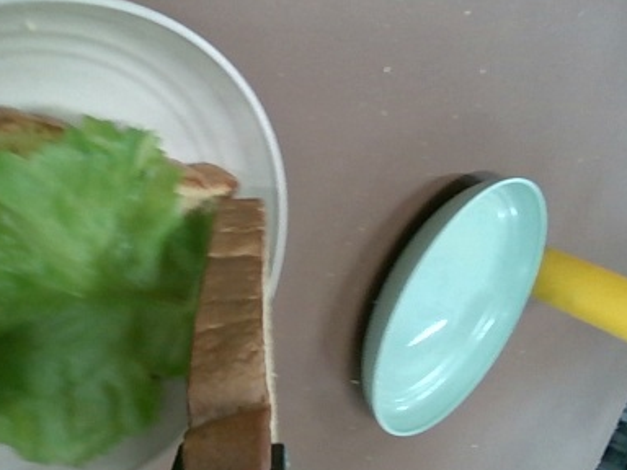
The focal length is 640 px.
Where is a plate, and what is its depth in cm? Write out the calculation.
Location: (454, 291)
Endpoints: (381, 424), (521, 178)
Size in the image = sqrt((521 - 381)^2 + (424 - 178)^2) = 283 px
Actual size: about 19.6 cm
Depth = focal length * actual size / size in the image = 640 * 19.6 / 283 = 44.3 cm
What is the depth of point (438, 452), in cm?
61.7
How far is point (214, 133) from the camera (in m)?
0.25
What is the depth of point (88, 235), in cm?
18.8
